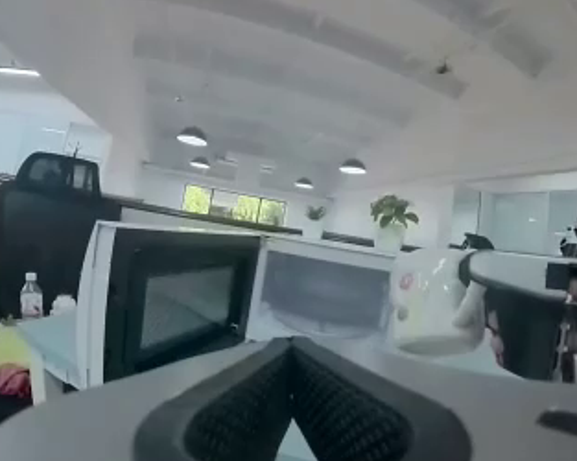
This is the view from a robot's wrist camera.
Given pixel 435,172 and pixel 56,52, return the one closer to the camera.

Pixel 56,52

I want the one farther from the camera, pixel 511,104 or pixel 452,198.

Pixel 452,198

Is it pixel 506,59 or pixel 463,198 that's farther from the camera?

Pixel 463,198

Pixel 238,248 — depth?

0.52m

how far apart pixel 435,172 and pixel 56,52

5.92m

